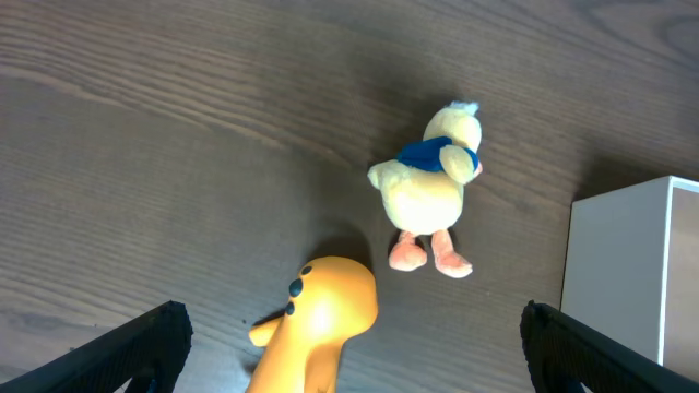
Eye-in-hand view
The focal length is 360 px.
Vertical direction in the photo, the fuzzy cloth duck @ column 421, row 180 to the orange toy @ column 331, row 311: down.
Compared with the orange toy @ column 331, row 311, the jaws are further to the right in the image.
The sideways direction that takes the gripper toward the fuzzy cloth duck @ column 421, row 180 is right.
